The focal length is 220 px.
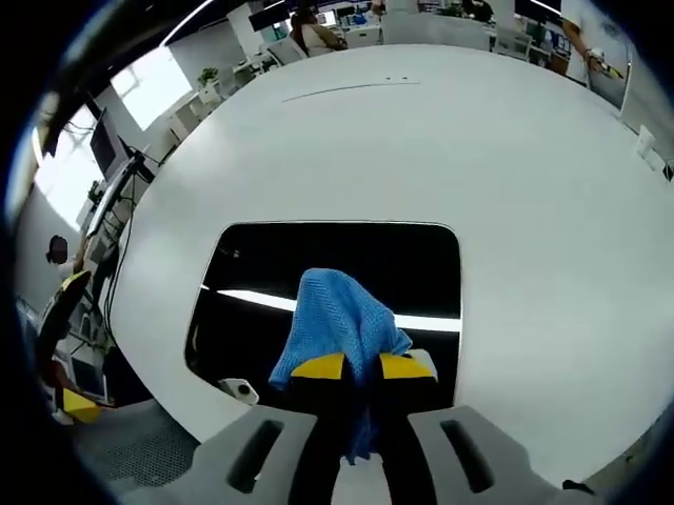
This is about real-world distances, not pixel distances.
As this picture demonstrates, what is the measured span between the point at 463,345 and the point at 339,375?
8.6 centimetres

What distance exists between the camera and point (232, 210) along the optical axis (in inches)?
9.12

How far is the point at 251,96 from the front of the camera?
509 millimetres

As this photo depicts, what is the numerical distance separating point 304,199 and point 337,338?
0.144 m

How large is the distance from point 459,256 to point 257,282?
158 mm

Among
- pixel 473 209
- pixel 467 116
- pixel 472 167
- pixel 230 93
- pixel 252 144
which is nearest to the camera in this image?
pixel 473 209

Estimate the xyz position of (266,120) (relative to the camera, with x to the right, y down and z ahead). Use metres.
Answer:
(-0.157, -0.261, 0.347)

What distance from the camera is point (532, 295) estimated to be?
0.121m

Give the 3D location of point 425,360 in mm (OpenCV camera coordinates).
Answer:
(46, 63, 117)

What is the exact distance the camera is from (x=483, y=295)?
0.132 metres

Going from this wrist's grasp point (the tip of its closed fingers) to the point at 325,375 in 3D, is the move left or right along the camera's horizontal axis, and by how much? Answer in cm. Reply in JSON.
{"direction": "left", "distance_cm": 2.1}

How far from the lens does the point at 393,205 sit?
0.183 m

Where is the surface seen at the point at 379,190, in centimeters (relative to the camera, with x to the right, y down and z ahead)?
(2.8, -5.9, 19.4)

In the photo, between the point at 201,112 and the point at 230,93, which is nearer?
the point at 230,93

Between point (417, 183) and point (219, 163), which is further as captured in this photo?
point (219, 163)

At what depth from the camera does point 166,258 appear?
231 mm

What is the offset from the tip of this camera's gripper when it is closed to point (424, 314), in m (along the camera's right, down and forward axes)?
(0.037, -0.019, 0.003)

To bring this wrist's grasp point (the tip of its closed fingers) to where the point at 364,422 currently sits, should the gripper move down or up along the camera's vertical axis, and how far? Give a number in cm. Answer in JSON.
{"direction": "down", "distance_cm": 2.3}

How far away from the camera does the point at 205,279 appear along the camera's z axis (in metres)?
0.189

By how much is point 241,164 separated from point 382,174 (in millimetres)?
214

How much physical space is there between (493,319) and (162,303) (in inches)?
13.18

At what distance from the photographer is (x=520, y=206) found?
15.5 cm

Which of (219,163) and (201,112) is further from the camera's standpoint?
(201,112)

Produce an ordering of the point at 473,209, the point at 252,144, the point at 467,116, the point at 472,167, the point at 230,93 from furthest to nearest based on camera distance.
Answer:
1. the point at 230,93
2. the point at 252,144
3. the point at 467,116
4. the point at 472,167
5. the point at 473,209

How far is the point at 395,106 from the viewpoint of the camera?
27.3 centimetres

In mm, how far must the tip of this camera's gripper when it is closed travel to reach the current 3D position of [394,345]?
23

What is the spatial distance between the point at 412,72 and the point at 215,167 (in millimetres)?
459
